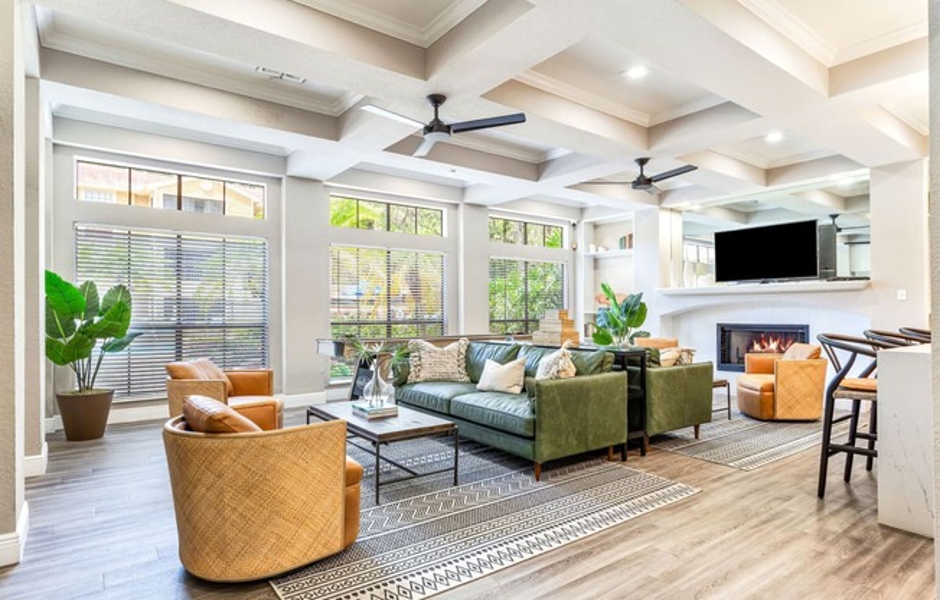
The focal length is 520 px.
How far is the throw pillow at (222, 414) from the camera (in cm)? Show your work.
Edges: (186, 425), (262, 429)
Real size ≈ 35.7 cm
Apparent size = √((262 - 186)² + (429 - 425)²) = 76 px
Distance = focal length × real size / apparent size = 520 × 35.7 / 76 = 244.3 cm
